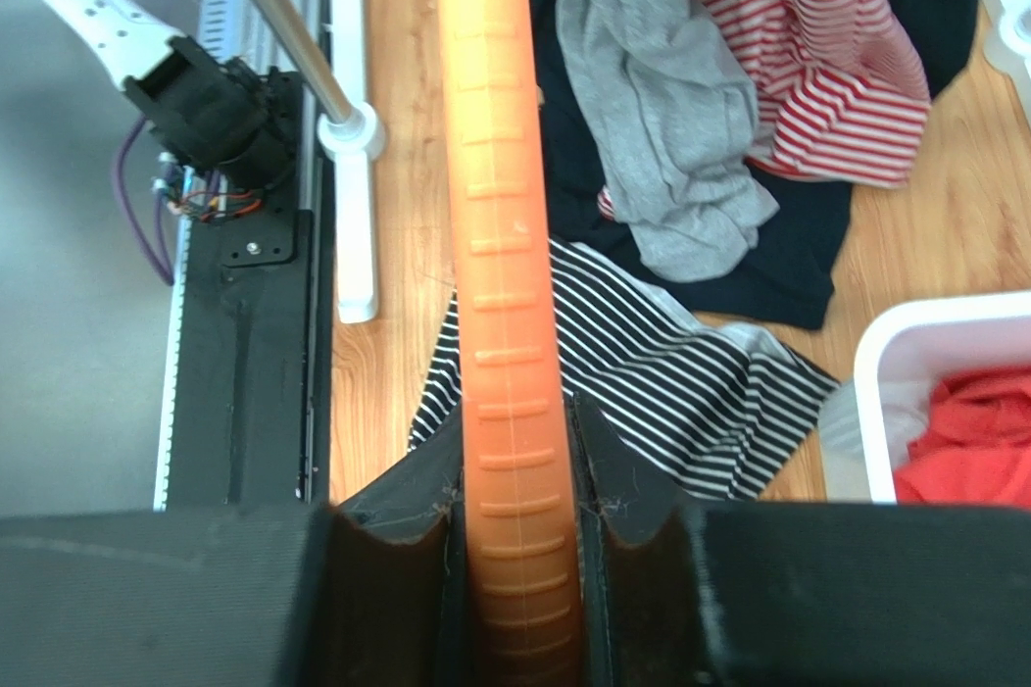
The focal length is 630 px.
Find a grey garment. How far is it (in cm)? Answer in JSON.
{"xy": [660, 80], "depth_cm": 47.1}
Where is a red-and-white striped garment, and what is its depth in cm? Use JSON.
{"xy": [816, 38], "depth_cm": 40.6}
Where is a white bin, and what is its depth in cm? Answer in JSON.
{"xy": [939, 337], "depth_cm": 36.3}
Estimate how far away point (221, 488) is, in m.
0.53
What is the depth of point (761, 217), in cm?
50.8
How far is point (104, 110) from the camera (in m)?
0.65
